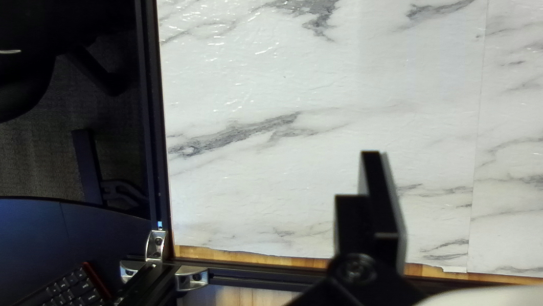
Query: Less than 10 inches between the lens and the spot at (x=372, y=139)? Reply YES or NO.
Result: NO.
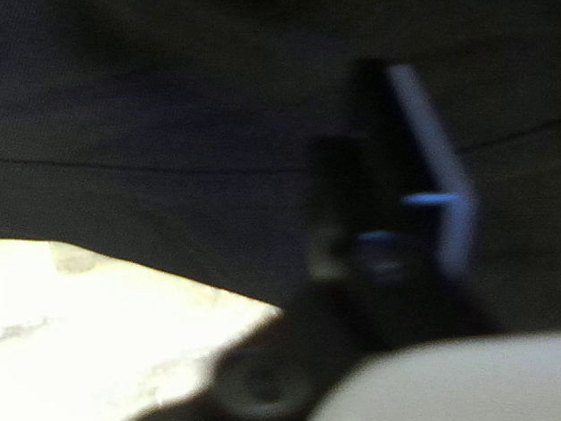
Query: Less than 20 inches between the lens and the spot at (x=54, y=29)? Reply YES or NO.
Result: YES.
